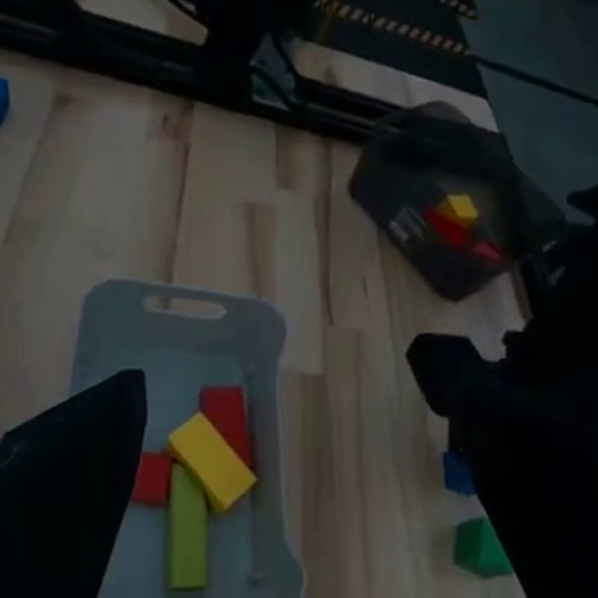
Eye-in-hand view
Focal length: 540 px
Would the long yellow wooden block @ (201, 449) be cut away before the middle if you cropped the photo bit by bit from its right side? no
Were the long yellow wooden block @ (201, 449) and the small green cube @ (482, 558) swapped, would the camera then see the long yellow wooden block @ (201, 449) to the right or left of the small green cube @ (482, 558)? right
In standard image coordinates, where y grows downward, which of the long yellow wooden block @ (201, 449) or the small green cube @ (482, 558) has the smaller y value? the long yellow wooden block
